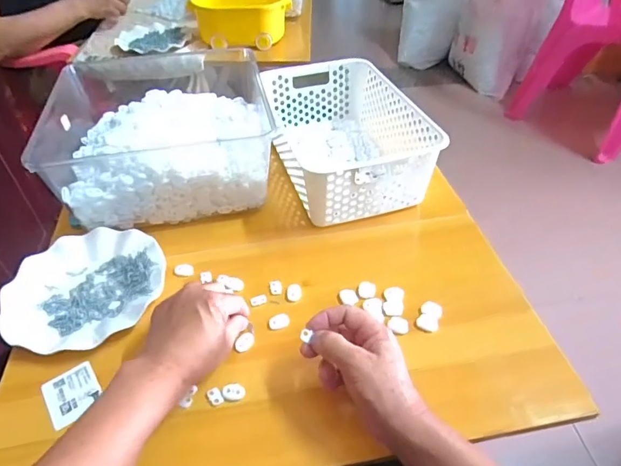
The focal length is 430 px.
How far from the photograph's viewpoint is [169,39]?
3.581ft

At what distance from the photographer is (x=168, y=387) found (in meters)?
0.376

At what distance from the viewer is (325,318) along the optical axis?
425mm

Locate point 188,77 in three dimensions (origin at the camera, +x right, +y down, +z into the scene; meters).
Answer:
(-0.316, -0.404, 1.126)

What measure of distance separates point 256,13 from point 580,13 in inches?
47.77

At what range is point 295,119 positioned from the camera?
2.609 ft

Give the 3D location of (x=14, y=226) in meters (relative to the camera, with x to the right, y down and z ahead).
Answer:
(-0.654, -0.014, 0.956)

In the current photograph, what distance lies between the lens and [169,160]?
56.0 cm

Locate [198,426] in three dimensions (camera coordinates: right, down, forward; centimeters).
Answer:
(-11.0, 19.0, 42.4)

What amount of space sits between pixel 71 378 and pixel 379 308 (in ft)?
1.132

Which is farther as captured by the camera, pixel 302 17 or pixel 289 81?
pixel 302 17

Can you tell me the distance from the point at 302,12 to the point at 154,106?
2.537 ft

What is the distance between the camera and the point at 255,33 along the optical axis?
3.485ft

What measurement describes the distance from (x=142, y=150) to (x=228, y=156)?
11.2 centimetres

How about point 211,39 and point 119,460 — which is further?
point 211,39

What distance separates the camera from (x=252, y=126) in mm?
638

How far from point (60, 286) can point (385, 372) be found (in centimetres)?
42.2

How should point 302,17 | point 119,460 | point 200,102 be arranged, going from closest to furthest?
point 119,460
point 200,102
point 302,17

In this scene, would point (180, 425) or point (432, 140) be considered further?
point (432, 140)

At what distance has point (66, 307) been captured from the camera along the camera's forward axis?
52.0cm

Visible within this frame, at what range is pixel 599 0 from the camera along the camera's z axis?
1.618m

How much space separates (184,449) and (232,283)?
0.642ft

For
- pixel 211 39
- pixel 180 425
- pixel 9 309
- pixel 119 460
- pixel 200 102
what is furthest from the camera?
pixel 211 39
